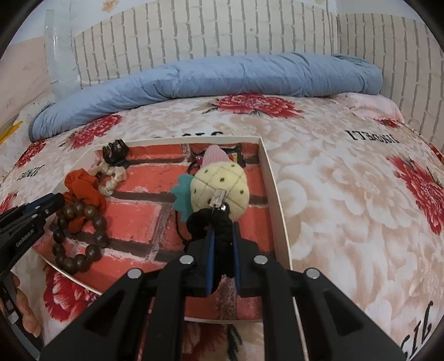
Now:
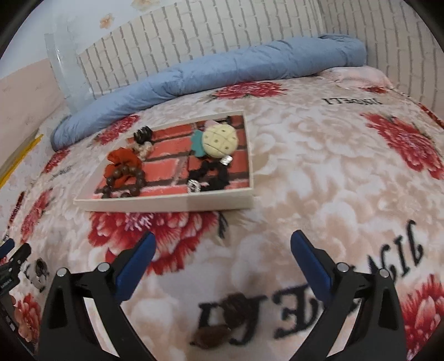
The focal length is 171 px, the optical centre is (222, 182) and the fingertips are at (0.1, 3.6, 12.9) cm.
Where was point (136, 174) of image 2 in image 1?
[94, 222]
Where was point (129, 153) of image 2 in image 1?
[87, 186]
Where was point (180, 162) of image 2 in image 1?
[162, 214]
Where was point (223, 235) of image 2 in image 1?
[235, 358]
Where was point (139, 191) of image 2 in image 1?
[100, 253]
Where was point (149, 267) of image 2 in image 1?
out of view
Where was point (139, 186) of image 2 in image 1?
[98, 245]
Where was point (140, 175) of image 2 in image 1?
[99, 228]
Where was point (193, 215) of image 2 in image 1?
[187, 320]
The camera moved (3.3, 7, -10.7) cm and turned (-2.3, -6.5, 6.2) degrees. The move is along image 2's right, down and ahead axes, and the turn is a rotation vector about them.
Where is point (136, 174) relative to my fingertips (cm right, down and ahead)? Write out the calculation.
Same point in image 1: (94, 222)
Lens distortion: too large to triangulate
Depth by eye ≈ 27.5 cm
Right of the camera ≈ -15.2 cm
Down from the camera ≈ -1.4 cm
From the fingertips = (right, down, depth) - fingertips = (-15.2, -1.4, 27.5) - (0.1, 3.6, 12.9) = (-15.3, -5.0, 14.6) cm
Between the fingers? no
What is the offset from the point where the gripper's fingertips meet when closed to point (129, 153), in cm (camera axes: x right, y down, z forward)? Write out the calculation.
Same point in image 1: (87, 186)
Lens distortion: too large to triangulate
Depth by eye ≈ 28.8 cm
Right of the camera ≈ -17.6 cm
Down from the camera ≈ -5.5 cm
From the fingertips = (right, down, depth) - fingertips = (-17.6, -5.5, 28.8) - (0.1, 3.6, 12.9) = (-17.7, -9.1, 15.9) cm
Between the fingers? no
